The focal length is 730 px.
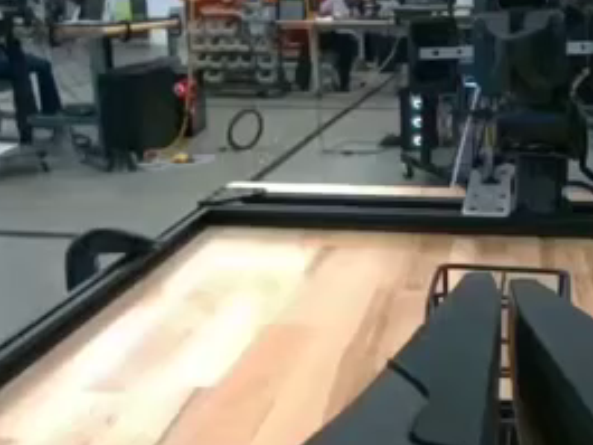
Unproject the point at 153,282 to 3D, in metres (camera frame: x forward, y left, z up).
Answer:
(0.597, 0.107, -0.046)

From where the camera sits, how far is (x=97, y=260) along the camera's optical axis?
0.631 m

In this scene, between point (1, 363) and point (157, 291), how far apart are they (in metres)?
0.136

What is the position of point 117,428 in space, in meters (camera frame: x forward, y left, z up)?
(0.429, 0.095, -0.112)

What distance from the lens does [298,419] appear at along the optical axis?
1.419 feet

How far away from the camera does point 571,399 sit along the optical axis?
7.0 centimetres

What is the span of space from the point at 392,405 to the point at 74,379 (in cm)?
43.6

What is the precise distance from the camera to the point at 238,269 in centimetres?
62.4

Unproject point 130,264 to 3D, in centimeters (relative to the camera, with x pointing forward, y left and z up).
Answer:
(60.4, 12.5, -3.2)

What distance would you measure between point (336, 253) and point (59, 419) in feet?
0.938

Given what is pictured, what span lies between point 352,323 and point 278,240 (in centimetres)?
16.6

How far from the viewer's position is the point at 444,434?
0.061 m

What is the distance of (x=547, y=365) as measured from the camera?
0.257 feet

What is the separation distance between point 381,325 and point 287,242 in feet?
0.555

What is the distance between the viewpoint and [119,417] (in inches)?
17.22

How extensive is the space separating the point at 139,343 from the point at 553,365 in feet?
1.506

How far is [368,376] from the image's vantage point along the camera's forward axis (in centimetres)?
47.1

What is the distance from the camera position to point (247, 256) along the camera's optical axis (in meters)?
0.649
